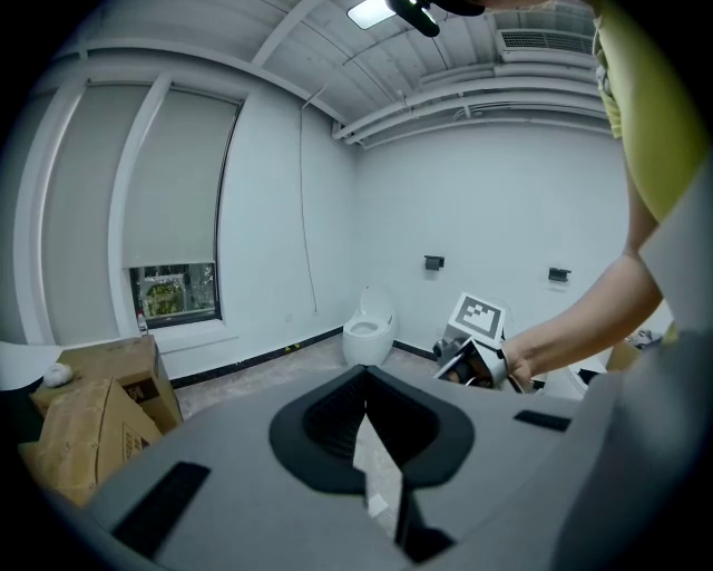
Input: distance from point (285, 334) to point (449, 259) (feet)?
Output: 6 ft
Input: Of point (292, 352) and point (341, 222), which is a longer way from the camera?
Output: Point (341, 222)
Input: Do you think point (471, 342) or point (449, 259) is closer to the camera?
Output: Point (471, 342)
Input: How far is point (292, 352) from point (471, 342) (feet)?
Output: 6 ft
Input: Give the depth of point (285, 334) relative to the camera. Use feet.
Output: 5 ft
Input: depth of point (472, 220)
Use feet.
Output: 4 ft
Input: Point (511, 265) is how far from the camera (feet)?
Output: 4 ft
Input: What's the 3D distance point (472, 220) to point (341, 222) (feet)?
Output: 5 ft
